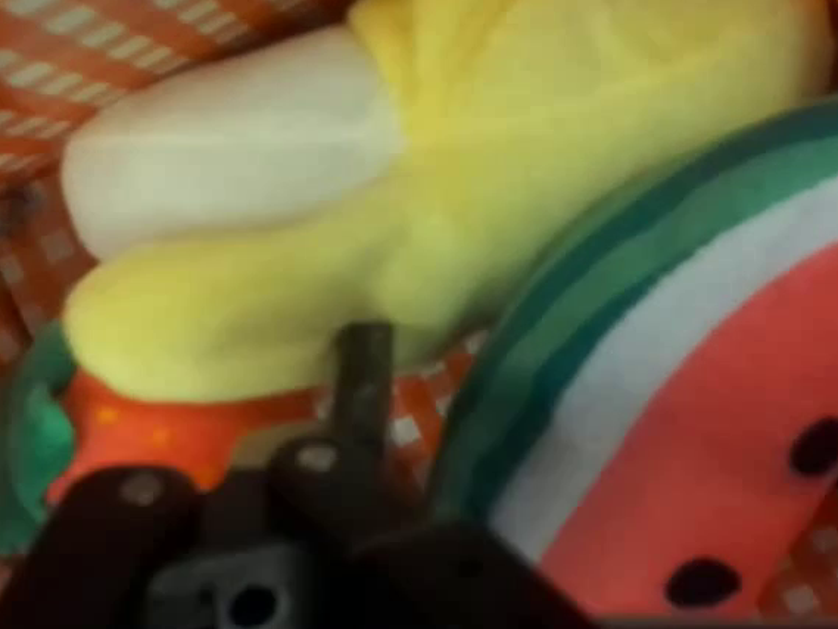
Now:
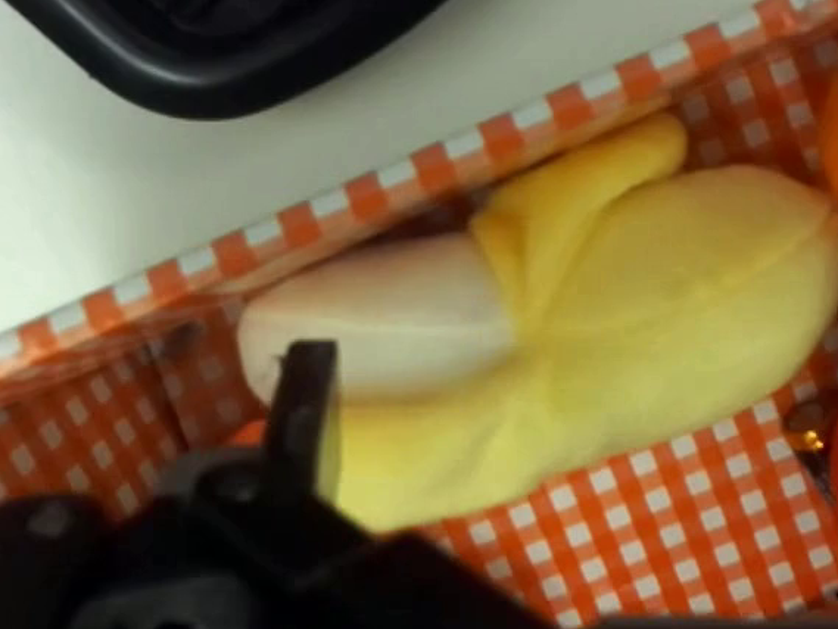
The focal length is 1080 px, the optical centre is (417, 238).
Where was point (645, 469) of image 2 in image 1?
hidden
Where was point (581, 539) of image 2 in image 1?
hidden
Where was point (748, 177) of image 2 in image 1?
out of view
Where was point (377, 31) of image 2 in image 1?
out of view
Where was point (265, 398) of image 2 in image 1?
[100, 255]
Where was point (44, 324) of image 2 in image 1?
out of view
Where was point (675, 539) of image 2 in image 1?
hidden
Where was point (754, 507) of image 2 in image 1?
hidden
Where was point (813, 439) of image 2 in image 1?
hidden
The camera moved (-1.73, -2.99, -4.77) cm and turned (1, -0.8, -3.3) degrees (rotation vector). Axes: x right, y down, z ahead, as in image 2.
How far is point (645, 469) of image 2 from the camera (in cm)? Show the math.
In image 1: hidden, so can't triangulate
Depth by eye ≈ 26.5 cm
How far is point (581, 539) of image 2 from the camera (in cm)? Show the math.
In image 1: hidden, so can't triangulate
Depth by eye ≈ 26.8 cm
